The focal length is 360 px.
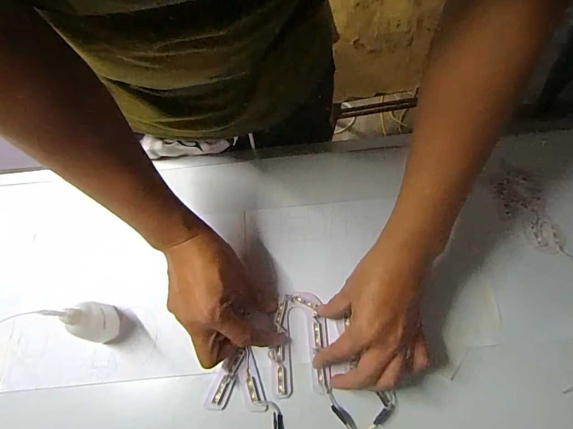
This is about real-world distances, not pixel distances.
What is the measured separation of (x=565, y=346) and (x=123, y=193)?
0.488 metres

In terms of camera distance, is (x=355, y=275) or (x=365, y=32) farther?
(x=365, y=32)

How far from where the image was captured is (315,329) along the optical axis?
0.413 metres

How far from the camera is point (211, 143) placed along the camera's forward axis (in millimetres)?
492

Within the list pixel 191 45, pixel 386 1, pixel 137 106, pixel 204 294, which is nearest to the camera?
pixel 191 45

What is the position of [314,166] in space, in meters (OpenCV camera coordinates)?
(0.038, -0.066, 0.488)

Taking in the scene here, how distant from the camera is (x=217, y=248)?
374 millimetres

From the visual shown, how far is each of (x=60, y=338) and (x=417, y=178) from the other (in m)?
0.444

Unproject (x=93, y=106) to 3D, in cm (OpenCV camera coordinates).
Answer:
(-16.6, -9.3, 31.3)

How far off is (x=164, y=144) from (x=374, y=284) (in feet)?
1.079

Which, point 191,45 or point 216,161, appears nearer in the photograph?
point 191,45

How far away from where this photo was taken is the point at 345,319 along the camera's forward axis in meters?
0.414

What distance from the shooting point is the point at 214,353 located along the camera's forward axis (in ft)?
1.240

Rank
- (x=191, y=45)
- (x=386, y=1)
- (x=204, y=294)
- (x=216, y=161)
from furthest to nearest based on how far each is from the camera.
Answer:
(x=386, y=1) > (x=216, y=161) > (x=204, y=294) > (x=191, y=45)

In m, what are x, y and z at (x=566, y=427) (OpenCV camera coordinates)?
(0.297, 0.226, 0.373)

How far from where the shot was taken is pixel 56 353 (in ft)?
1.428

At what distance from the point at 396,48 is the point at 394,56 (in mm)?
33

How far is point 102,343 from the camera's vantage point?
16.84 inches

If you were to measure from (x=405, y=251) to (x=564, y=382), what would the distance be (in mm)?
247

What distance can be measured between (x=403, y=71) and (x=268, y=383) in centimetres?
88.0

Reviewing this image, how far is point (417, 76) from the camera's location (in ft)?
3.134

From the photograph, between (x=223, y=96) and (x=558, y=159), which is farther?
(x=558, y=159)

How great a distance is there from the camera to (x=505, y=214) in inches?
17.48
